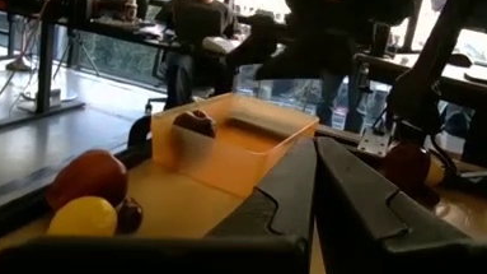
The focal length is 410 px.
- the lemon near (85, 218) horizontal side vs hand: Left
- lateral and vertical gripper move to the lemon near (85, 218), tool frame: Left 183 millimetres; down 183 millimetres
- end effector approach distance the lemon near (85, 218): 208 millimetres
